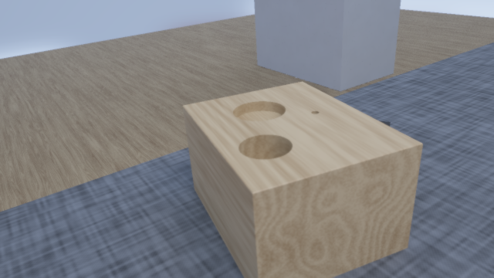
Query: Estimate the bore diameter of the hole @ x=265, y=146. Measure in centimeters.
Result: 3 cm
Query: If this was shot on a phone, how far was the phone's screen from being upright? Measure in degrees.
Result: 26 deg
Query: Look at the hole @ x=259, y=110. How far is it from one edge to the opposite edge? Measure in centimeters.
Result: 4 cm
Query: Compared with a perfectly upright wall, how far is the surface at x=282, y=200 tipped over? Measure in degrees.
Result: 0 deg
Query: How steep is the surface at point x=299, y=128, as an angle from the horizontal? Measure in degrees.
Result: 0 deg
